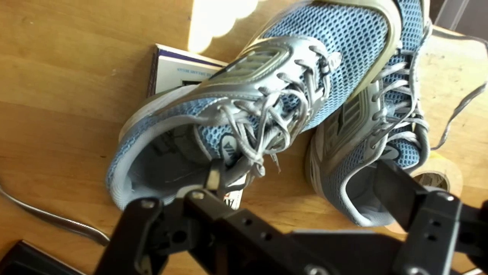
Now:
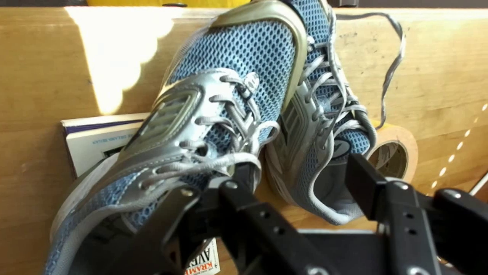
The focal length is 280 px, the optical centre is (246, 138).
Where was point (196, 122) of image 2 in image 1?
[277, 75]
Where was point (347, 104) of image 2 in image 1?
[410, 116]
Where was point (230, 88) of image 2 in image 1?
[315, 58]
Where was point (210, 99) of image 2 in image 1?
[295, 61]
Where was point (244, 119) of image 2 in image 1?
[315, 91]
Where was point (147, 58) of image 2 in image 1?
[243, 14]
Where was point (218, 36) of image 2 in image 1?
[320, 9]
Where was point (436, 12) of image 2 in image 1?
out of view
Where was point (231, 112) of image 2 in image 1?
[307, 80]
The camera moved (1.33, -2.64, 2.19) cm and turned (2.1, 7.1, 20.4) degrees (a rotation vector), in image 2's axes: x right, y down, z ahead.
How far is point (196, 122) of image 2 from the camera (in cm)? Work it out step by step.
Same point in image 1: (277, 75)
Lens distortion: small
With the camera's turn undone = (277, 75) rotated by (-2.1, -7.1, -20.4) degrees = (221, 85)
Shift in y = 85 - 122 = -37 px
Pixels from centre = 85 - 138 = -53 px
Depth = (focal length * move down - pixels from centre * move ahead) / shift = (280 * (-2.64) - (-53) * 2.19) / (-37) = (-739.2 - (-116.07)) / (-37) = -623.13 / (-37) = 16.8 cm
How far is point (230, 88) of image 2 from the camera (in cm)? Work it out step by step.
Same point in image 1: (315, 58)
Lens distortion: small
With the camera's turn undone = (315, 58) rotated by (-2.1, -7.1, -20.4) degrees = (250, 58)
Shift in y = 58 - 88 = -30 px
Pixels from centre = 58 - 138 = -80 px
Depth = (focal length * move down - pixels from centre * move ahead) / shift = (280 * (-2.64) - (-80) * 2.19) / (-30) = (-739.2 - (-175.2)) / (-30) = -564 / (-30) = 18.8 cm
